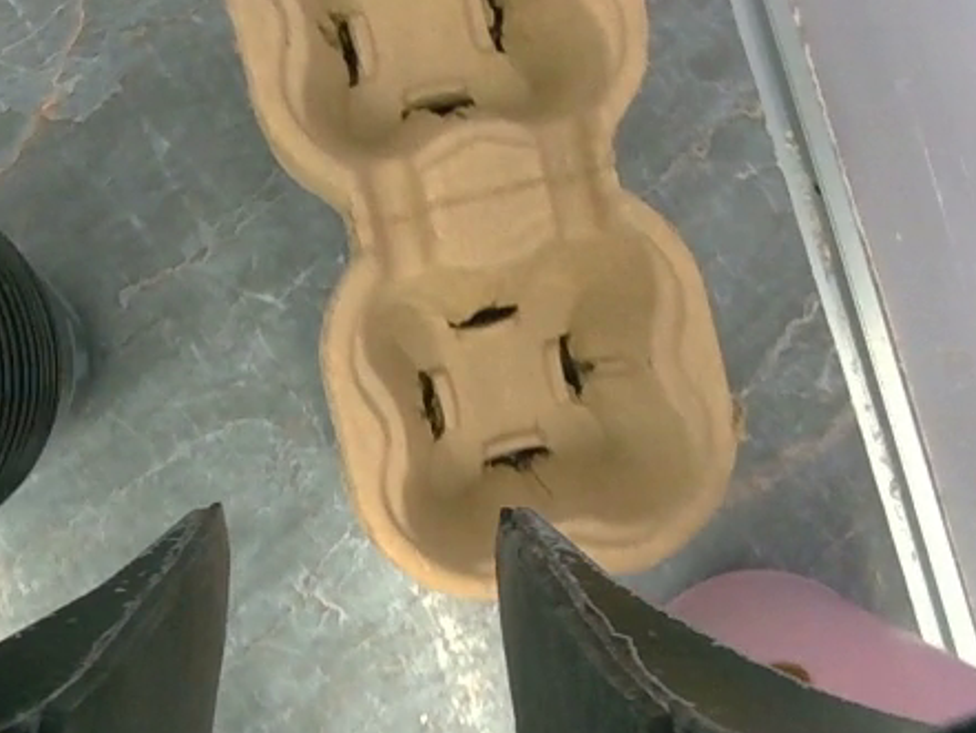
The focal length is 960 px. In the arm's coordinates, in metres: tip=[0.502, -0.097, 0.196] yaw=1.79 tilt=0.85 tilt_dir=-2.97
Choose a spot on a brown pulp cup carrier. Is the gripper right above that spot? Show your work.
Brown pulp cup carrier: pixel (432, 5)
Going straight down, the gripper lands at: (341, 466)
Offset right in the image ≈ 0.028 m
Offset up in the image ≈ 0.134 m
Image right, in the arm's axes = (cos(yaw), sin(yaw)) = (cos(1.79), sin(1.79)) = (-0.217, 0.976)
Image up, in the arm's axes = (-sin(yaw), cos(yaw)) = (-0.976, -0.217)
Move = offset right × image right + offset up × image up = 0.028 × (-0.217, 0.976) + 0.134 × (-0.976, -0.217) = (-0.137, -0.002) m
Goal = tip + move = (0.502, -0.097) + (-0.137, -0.002) = (0.365, -0.099) m
Distance to move = √((-0.137)² + (-0.002)²) = 0.137 m
Lined up (within 0.02 m)? 0.137 ≥ 0.02, so no
